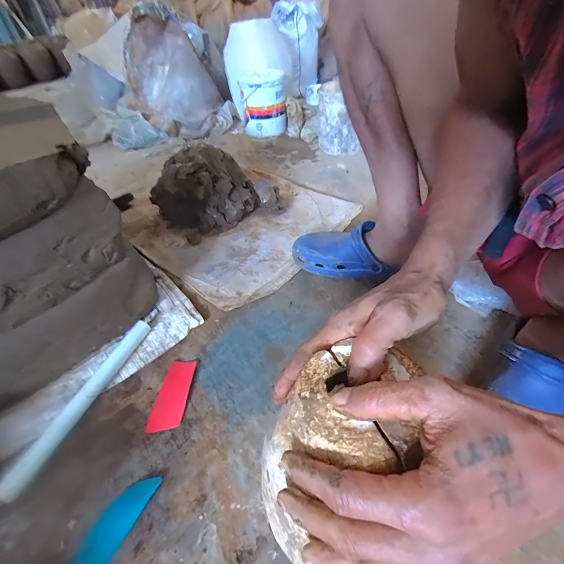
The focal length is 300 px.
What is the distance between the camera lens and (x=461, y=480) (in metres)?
0.146

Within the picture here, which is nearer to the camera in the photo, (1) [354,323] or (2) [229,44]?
(1) [354,323]

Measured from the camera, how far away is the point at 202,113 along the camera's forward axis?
1.256 meters

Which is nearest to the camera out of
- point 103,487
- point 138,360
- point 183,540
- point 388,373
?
point 388,373

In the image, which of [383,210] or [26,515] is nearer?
[26,515]

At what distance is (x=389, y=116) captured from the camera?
18.20 inches

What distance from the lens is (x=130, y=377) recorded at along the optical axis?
48.9 cm

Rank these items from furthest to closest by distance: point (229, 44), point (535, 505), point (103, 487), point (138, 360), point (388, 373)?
point (229, 44) > point (138, 360) > point (103, 487) > point (388, 373) > point (535, 505)

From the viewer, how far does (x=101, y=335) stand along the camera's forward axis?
500 millimetres

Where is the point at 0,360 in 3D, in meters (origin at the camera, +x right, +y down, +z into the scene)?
(-0.378, 0.106, 0.409)

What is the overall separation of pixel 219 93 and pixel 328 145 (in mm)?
599

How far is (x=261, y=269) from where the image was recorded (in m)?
0.640

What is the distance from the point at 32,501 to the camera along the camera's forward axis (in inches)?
14.67

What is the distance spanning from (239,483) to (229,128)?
1.251m

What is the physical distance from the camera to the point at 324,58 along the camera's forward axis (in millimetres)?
1534

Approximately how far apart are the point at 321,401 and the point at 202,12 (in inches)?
83.72

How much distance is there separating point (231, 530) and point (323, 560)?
19.5 centimetres

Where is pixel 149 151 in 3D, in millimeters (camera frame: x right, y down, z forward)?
(-519, -511, 1194)

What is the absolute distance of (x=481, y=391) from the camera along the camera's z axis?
16.9cm

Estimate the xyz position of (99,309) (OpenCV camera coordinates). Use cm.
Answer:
(-28.5, 4.2, 47.6)

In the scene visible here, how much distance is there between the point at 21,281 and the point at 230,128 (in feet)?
3.580

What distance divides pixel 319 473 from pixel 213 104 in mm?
1447
